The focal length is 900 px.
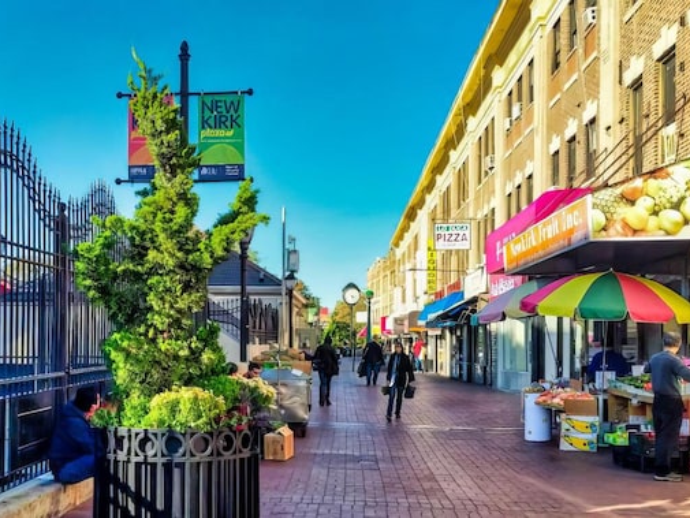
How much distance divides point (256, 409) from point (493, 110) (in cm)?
2561

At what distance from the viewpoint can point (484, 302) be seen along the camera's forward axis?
29325 mm

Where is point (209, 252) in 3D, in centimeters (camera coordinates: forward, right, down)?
(534, -81, -4)

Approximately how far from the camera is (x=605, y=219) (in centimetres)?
1206

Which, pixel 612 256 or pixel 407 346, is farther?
pixel 407 346

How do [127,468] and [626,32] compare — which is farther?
[626,32]

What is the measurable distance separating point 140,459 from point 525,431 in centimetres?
1023

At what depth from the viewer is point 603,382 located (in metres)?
13.7

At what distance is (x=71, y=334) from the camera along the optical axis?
28.7 feet

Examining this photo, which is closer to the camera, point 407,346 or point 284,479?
point 284,479

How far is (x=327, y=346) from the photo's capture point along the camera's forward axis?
2258 cm

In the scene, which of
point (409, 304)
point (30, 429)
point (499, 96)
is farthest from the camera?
point (409, 304)

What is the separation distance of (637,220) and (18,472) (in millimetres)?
8336

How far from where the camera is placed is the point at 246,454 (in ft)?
16.5

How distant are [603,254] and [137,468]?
11294mm

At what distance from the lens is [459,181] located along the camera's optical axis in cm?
4012

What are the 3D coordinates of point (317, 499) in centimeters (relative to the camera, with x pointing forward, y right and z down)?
(886, -27, 238)

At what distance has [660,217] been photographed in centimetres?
1176

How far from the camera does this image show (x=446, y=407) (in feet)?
70.0

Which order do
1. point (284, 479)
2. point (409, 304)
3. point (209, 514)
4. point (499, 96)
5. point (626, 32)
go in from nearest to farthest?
point (209, 514) → point (284, 479) → point (626, 32) → point (499, 96) → point (409, 304)

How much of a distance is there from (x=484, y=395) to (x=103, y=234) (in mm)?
21821

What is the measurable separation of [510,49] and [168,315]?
25.1 m

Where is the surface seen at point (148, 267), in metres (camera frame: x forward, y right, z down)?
(5.34, -1.17, 0.05)
